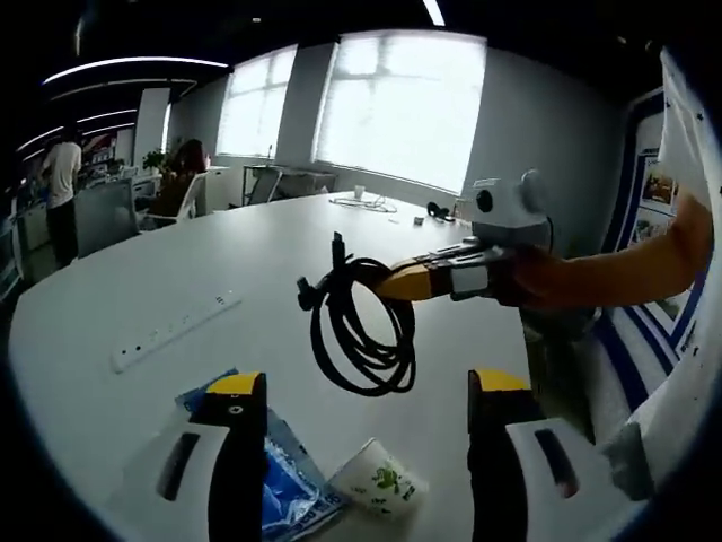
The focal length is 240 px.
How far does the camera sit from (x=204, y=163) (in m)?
1.466

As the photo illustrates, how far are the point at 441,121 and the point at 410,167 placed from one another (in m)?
0.596

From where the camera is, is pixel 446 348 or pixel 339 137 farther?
pixel 339 137

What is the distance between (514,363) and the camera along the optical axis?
38.9 cm

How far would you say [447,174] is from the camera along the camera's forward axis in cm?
209.4

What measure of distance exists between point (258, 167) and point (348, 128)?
1188 mm

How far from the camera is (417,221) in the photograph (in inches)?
49.44

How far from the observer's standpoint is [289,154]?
270.8 cm

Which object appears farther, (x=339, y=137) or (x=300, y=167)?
(x=300, y=167)

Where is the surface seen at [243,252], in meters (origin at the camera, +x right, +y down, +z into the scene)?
(-0.350, -0.047, 0.604)

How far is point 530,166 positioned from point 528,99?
2.210 feet

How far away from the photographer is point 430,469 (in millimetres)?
203

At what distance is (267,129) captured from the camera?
283.8 cm

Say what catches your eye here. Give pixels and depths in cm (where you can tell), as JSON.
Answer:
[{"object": "blue plastic packet", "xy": [288, 486]}, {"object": "white table", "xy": [135, 294]}, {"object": "white power strip", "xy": [175, 331], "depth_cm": 30.1}, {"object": "paper cup", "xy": [378, 483]}, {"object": "cable", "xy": [359, 328]}]

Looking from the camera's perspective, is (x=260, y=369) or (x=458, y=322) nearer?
(x=260, y=369)

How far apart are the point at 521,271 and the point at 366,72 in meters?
2.866

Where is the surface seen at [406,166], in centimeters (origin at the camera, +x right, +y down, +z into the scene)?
(39.9, -104.4, 224.6)

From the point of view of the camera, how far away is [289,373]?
1.005 ft
